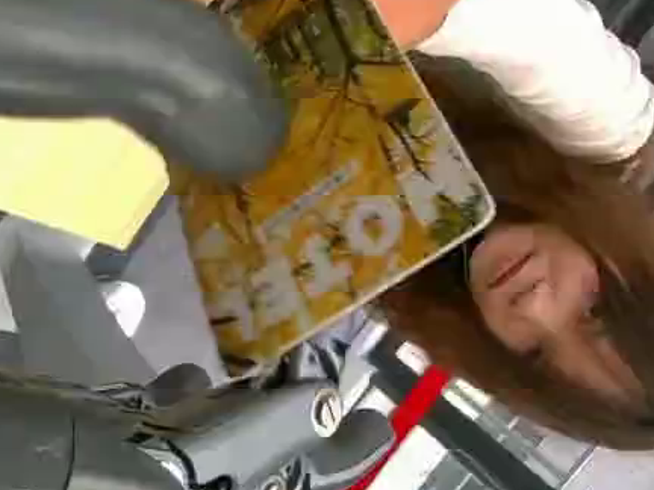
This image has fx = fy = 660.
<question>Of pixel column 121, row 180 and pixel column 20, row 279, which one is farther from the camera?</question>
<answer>Pixel column 20, row 279 is the farther one.</answer>
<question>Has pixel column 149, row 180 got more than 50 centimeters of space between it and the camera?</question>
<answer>yes</answer>
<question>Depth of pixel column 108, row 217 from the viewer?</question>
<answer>Approximately 59.3 centimeters.</answer>
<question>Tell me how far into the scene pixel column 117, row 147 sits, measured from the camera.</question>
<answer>That's 55.9 centimeters.</answer>
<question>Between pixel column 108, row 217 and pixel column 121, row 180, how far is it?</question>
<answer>It comes to 3.8 centimeters.</answer>
